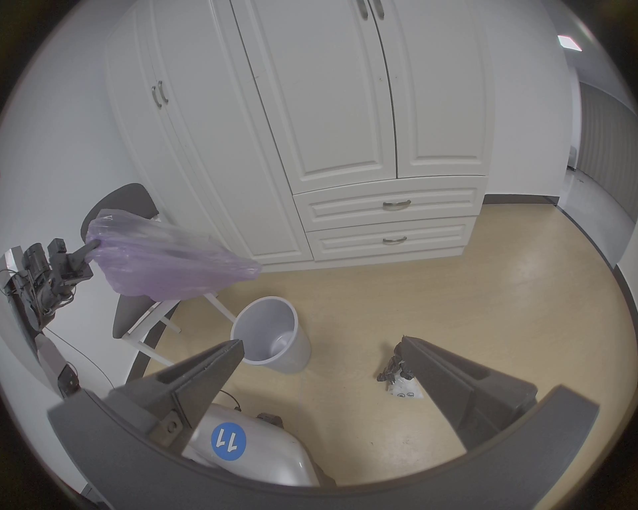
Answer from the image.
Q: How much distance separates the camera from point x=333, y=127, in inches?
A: Around 19 in
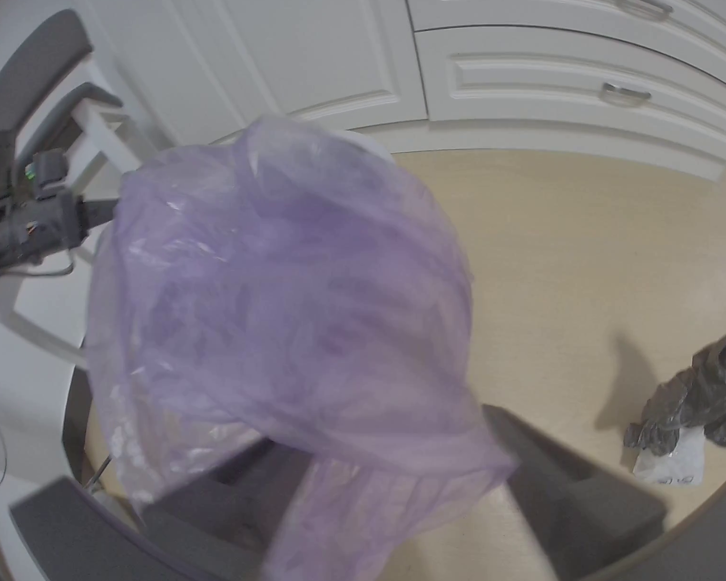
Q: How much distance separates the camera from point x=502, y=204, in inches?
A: Around 15 in
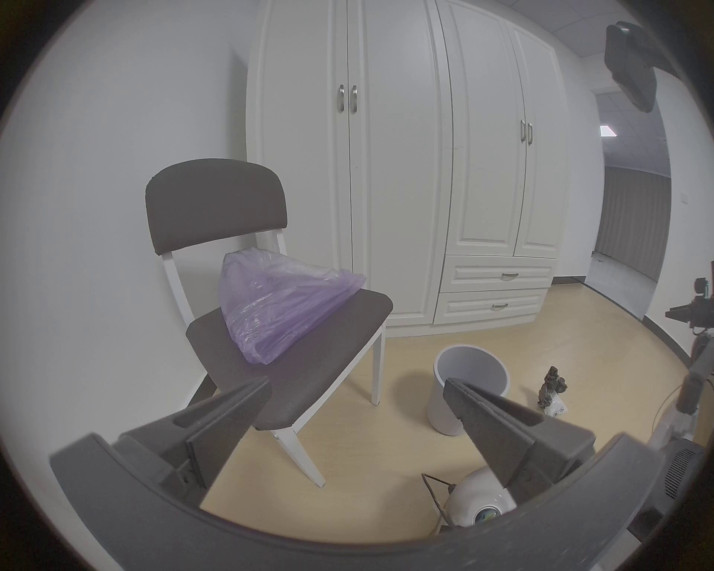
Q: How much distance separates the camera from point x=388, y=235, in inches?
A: Around 29 in
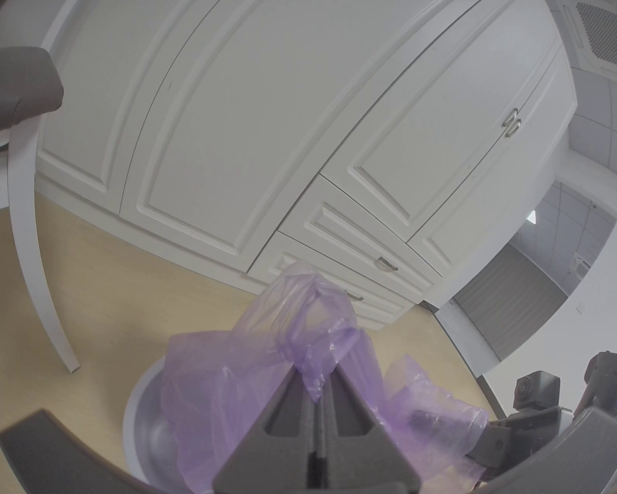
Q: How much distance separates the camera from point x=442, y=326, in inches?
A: Around 81 in
